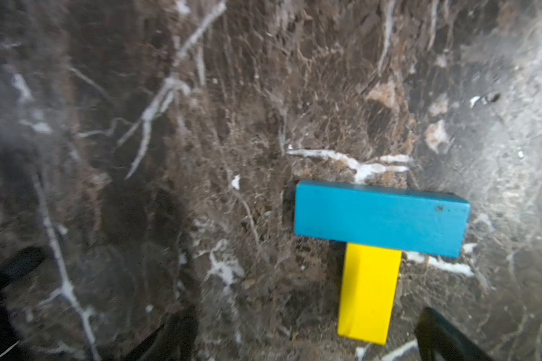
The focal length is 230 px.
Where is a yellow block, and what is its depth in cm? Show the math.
Location: (371, 272)
Opposite edges: (361, 340), (374, 247)
Size in pixels = √((374 - 361)² + (340 - 247)²) = 94 px
Actual size ≈ 5.9 cm
Distance from the camera = focal length × actual size / size in pixels = 230 × 5.9 / 94 = 14.4 cm
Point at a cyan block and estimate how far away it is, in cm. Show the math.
Location: (393, 218)
Opposite edges: (295, 204), (465, 227)
Size in pixels = √((465 - 295)² + (227 - 204)²) = 172 px
Actual size ≈ 9.0 cm
Distance from the camera = focal length × actual size / size in pixels = 230 × 9.0 / 172 = 12.0 cm
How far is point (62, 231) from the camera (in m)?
0.19
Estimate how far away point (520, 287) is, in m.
0.13
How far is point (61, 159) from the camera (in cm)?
17.4
